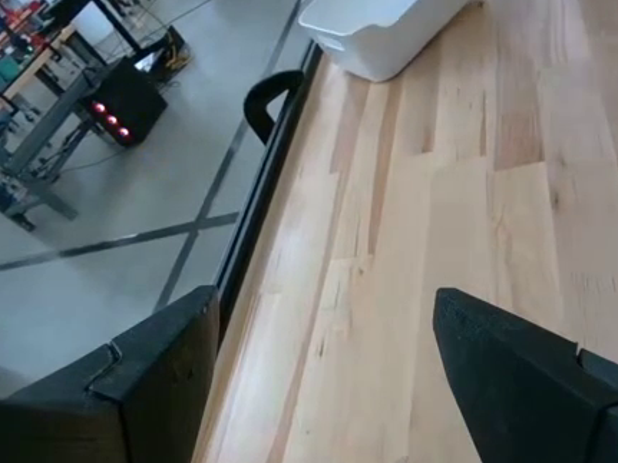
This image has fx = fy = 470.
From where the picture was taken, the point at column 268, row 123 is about 66 centimetres away.
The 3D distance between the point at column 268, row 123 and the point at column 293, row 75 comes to 7 centimetres.
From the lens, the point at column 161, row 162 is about 302 centimetres away.
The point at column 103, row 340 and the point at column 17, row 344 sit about 77 centimetres from each other.
